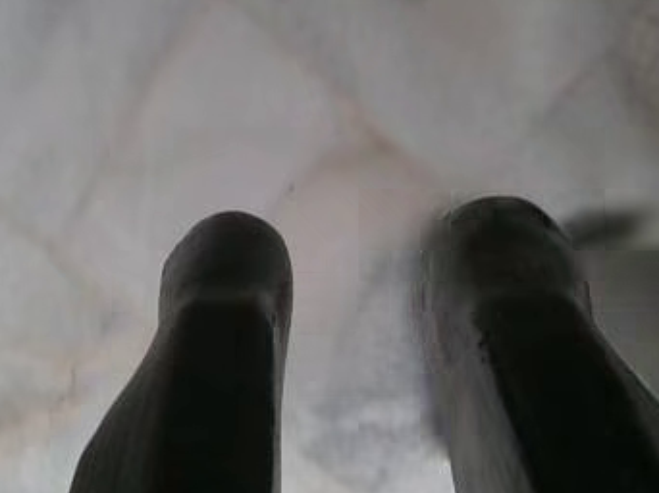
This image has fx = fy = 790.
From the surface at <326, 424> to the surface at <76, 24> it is 35.2 cm.
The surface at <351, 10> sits 55.9 cm from the camera.
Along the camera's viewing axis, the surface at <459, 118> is 56.7 cm out.
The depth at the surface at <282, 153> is 57.5 cm.
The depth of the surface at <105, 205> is 58.5 cm.
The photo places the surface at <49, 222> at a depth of 58.8 cm.
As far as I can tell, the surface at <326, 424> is 59.7 cm from the camera.
